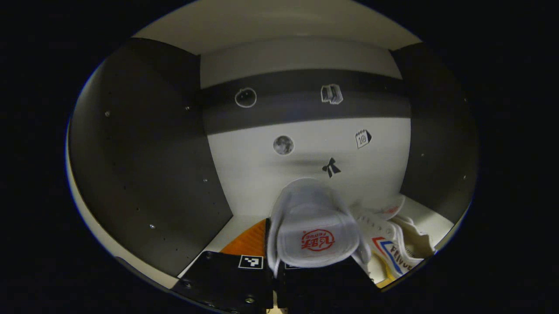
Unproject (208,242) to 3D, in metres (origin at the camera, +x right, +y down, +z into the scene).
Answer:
(-0.141, 0.194, 0.206)

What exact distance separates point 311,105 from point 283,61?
113 millimetres

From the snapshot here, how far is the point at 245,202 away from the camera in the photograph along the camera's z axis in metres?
0.308

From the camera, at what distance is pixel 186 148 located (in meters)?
0.201

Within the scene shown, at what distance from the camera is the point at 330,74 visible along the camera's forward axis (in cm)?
20.7

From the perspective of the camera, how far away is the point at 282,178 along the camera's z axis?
0.928ft

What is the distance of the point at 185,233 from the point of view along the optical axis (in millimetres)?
156

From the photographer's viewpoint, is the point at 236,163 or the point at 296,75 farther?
the point at 236,163

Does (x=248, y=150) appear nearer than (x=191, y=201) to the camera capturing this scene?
No

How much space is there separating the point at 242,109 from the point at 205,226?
26.5cm

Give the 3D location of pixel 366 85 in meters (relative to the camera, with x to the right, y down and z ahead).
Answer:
(0.180, -0.169, 0.209)

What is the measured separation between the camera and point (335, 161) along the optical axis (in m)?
0.268

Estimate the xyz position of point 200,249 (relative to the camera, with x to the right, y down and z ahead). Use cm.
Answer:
(-14.5, 19.4, 17.5)

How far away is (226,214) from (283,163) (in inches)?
7.92

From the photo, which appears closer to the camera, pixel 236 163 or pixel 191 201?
pixel 191 201

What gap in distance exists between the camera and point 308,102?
0.231m

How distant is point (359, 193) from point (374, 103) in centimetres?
24.3

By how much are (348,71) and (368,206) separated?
386mm

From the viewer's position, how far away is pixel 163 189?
140 millimetres

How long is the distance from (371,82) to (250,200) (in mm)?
409

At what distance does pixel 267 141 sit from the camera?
0.845 ft
